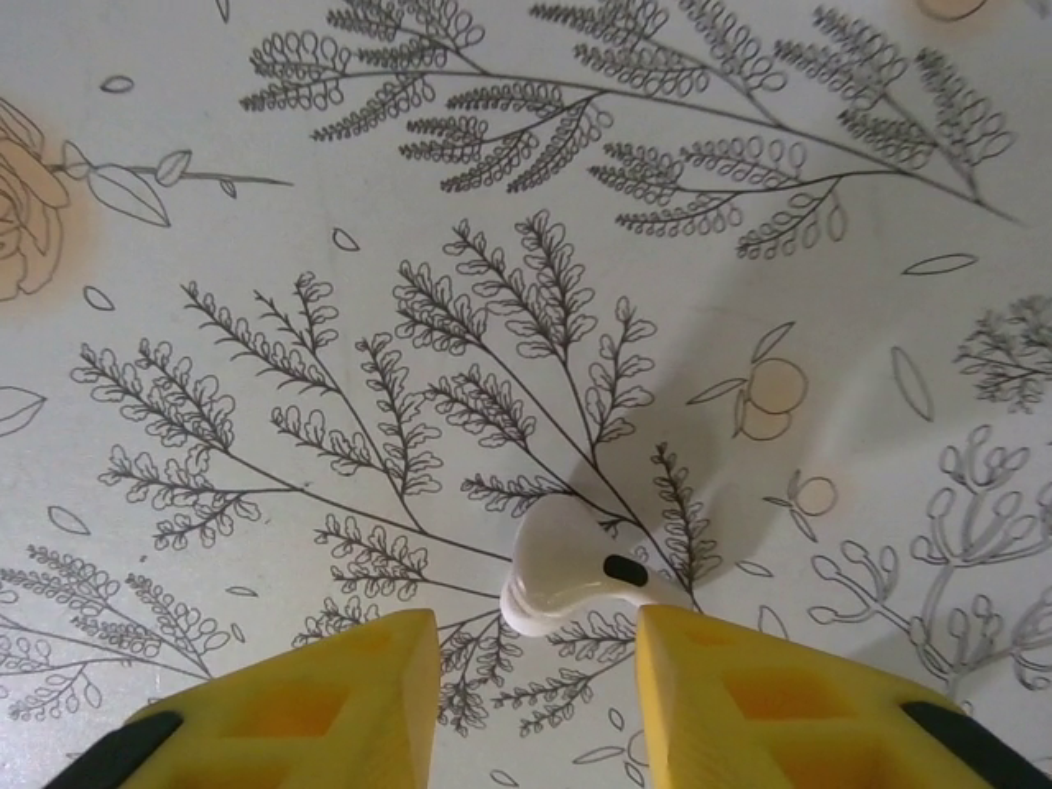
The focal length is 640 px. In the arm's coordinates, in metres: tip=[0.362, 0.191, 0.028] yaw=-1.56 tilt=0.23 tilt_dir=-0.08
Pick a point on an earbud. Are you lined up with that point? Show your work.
Earbud: pixel (567, 566)
Spot straight below the gripper: (536, 596)
Gap right in the picture ≈ 0.005 m
Gap up in the picture ≈ 0.005 m
Picture right, in the arm's axes = (cos(yaw), sin(yaw)) = (cos(-1.56), sin(-1.56)) = (0.011, -1.000)
Picture up, in the arm's axes = (-sin(yaw), cos(yaw)) = (1.000, 0.011)
Move = gap right * picture right + gap up * picture up = 0.005 * (0.011, -1.000) + 0.005 * (1.000, 0.011) = (0.005, -0.005) m
Target = tip + move = (0.362, 0.191) + (0.005, -0.005) = (0.367, 0.186) m
Length of the move = sqrt(0.005^2 + (-0.005)^2) = 0.007 m
Lined up (within 0.02 m)? 0.007 < 0.02, so yes
